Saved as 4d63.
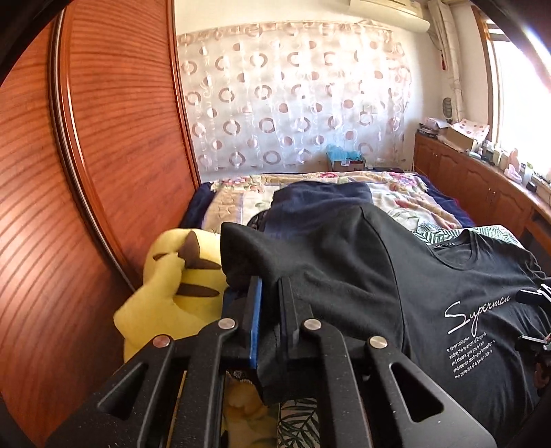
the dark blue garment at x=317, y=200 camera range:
27.9 cm.
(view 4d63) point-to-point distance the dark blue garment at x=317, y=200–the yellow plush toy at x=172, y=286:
26.5 cm.
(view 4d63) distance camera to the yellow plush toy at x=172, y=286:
32.0 cm.
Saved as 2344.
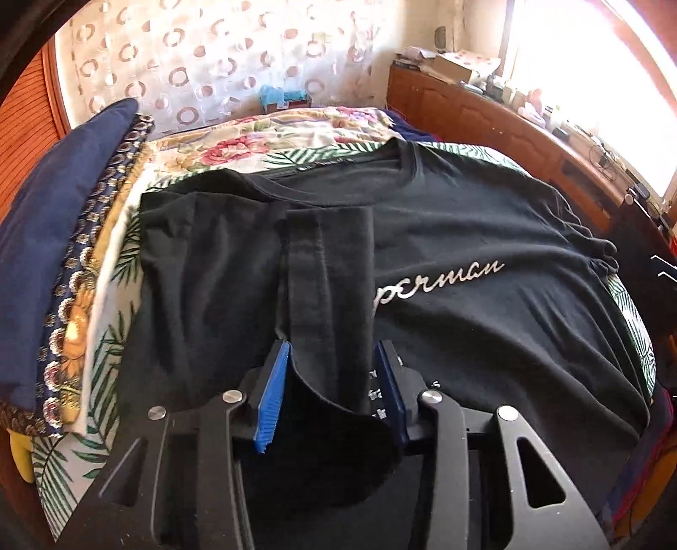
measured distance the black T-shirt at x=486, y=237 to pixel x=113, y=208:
31.4 cm.
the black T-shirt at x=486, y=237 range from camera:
19.9 cm.
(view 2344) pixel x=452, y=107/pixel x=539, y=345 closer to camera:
Pixel x=539, y=345.
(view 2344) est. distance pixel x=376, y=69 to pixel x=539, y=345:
210.1 cm.
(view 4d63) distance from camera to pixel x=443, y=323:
18.0 cm.
